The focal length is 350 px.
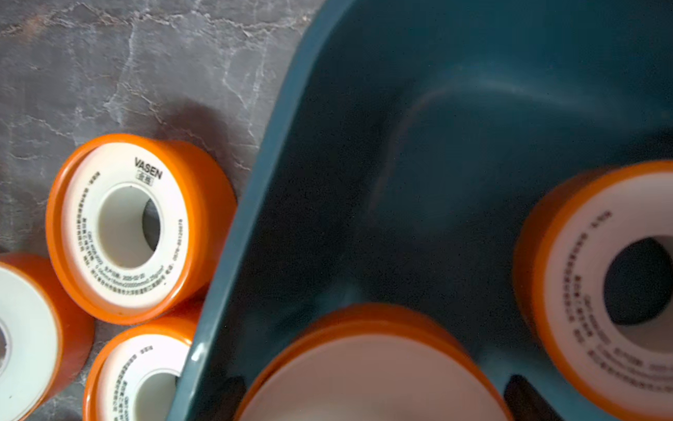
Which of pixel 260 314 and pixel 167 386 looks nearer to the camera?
pixel 260 314

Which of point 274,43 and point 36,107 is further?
point 36,107

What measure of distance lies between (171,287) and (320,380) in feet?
0.29

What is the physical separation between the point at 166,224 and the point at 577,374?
149 millimetres

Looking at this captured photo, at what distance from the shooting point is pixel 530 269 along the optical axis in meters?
0.10

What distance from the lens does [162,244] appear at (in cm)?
14.6

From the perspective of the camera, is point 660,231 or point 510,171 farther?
point 510,171

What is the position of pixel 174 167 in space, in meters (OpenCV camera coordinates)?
(-0.061, -0.016, 0.142)

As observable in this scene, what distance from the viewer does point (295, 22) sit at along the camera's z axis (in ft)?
0.49

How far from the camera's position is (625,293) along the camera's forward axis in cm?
10.9

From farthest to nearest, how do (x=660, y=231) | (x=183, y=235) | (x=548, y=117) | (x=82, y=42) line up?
(x=82, y=42) → (x=183, y=235) → (x=548, y=117) → (x=660, y=231)

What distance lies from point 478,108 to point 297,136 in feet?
0.24

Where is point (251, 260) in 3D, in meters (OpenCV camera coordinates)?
(-0.019, 0.011, 0.085)

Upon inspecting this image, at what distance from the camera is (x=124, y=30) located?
0.18 m

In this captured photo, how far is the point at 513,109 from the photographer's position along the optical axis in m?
0.12

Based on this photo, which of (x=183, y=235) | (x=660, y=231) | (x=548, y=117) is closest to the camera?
(x=660, y=231)

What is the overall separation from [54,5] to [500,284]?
244mm

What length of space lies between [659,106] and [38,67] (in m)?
0.27

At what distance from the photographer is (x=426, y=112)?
12.6cm

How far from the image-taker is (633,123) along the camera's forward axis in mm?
105

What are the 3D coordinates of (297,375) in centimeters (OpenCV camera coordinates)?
(-0.8, 3.3, 7.8)

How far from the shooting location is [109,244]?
15.9cm
